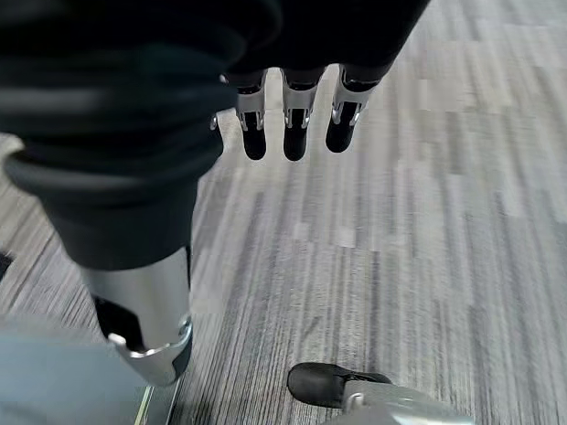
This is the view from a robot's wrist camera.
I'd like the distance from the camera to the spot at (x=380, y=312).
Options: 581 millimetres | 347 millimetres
581 millimetres
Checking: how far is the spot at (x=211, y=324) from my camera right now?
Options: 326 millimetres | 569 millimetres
569 millimetres
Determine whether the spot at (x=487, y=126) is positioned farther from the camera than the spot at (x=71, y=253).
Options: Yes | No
Yes
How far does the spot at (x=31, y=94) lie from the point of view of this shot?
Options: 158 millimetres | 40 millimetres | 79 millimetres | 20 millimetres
40 millimetres
